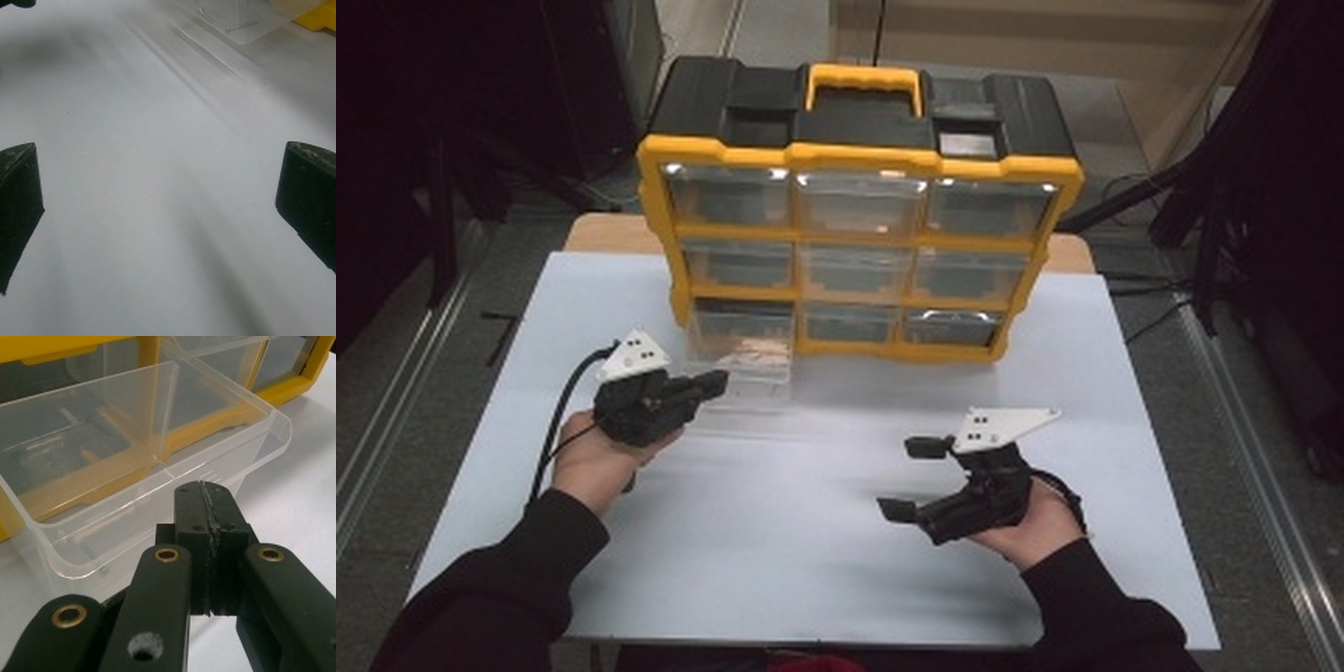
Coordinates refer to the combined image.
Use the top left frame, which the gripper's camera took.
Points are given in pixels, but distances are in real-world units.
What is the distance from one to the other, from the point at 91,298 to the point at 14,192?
0.10 metres

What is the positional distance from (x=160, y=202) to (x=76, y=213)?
0.183 ft

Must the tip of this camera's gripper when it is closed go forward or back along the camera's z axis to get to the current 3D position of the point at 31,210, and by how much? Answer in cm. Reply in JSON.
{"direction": "back", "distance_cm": 2.3}

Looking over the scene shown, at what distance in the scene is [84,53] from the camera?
314 millimetres

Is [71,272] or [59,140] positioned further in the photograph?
[59,140]

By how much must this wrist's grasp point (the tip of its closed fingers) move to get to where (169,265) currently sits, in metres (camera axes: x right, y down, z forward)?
(0.003, 0.043, 0.050)

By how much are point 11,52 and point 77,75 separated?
12.3cm

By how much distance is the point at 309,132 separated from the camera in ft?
0.66

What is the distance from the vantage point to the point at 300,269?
0.15 m

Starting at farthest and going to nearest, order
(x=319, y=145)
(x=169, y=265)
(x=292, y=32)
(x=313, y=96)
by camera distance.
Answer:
(x=292, y=32), (x=313, y=96), (x=319, y=145), (x=169, y=265)

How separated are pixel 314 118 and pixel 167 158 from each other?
3.90 inches

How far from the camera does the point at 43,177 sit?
0.716ft

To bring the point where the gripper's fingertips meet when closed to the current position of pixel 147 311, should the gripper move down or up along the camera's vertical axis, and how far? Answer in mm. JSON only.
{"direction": "down", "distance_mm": 63}

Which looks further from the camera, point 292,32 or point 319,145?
point 292,32

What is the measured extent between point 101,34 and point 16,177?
29.6 centimetres

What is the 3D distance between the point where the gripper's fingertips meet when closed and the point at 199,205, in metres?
0.07

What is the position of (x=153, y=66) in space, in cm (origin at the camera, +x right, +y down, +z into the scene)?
(-1.4, -9.2, 27.7)

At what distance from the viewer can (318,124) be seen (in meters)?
0.20

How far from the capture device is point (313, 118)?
20.8 centimetres

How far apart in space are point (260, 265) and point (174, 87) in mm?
157

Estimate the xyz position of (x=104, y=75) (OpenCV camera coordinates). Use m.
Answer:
(-0.061, -0.089, 0.285)

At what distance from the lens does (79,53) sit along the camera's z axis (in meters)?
0.32

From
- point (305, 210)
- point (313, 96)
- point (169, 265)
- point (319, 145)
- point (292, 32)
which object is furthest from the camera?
point (292, 32)

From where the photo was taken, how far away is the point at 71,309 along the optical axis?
0.511 ft

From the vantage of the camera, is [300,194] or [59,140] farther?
[59,140]

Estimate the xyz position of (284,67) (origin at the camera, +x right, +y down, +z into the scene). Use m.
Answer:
(0.089, -0.077, 0.244)

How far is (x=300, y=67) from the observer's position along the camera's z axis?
24.1cm
